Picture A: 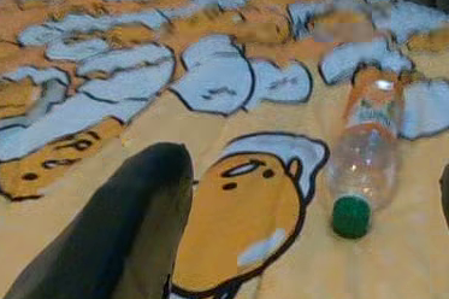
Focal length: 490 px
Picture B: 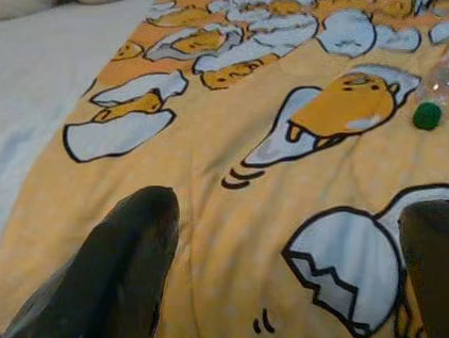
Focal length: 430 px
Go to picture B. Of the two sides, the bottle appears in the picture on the right.
